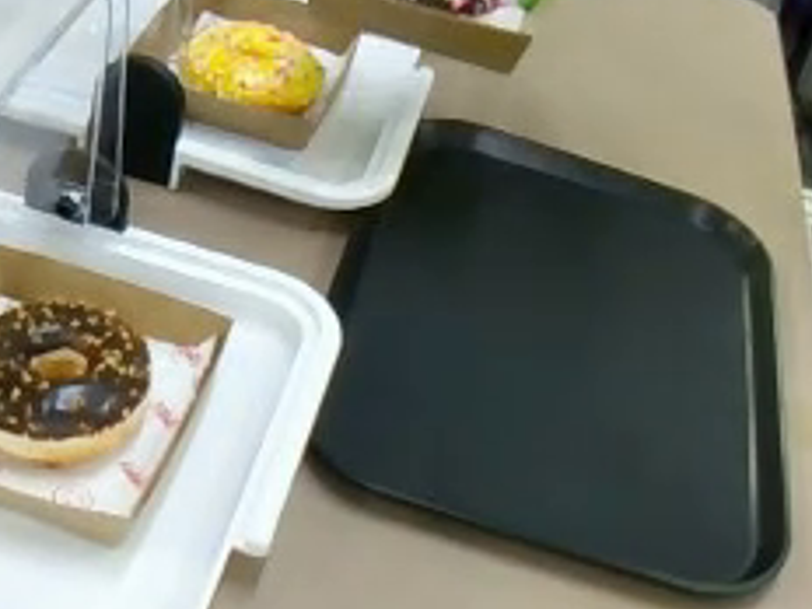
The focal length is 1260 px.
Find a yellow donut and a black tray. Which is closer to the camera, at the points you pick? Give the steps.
Yellow donut: pixel (253, 64), depth ≈ 78.2 cm
Black tray: pixel (558, 379), depth ≈ 67.9 cm
Compare the depths: 67.9 < 78.2
Closer: black tray
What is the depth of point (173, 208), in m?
0.732
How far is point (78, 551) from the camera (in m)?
0.546
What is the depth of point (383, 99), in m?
0.819
